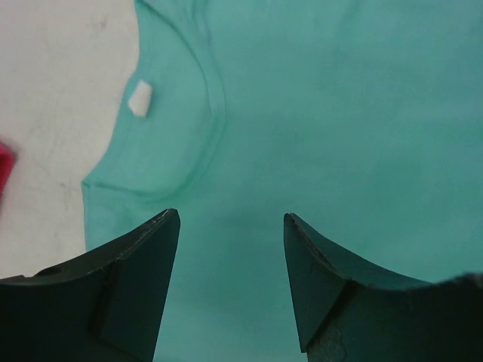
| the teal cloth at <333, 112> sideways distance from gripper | 88 mm right |
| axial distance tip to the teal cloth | 141 mm |
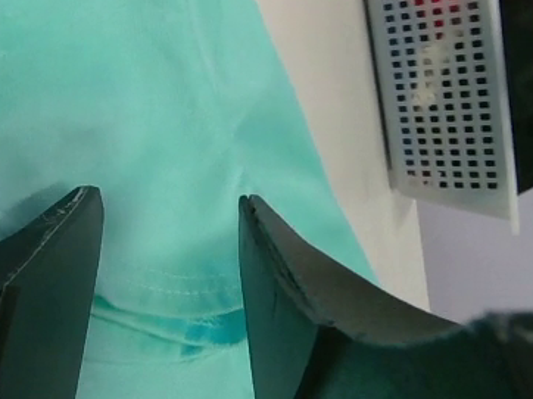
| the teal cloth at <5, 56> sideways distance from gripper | 40 mm left |
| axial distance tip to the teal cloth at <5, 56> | 24 mm |
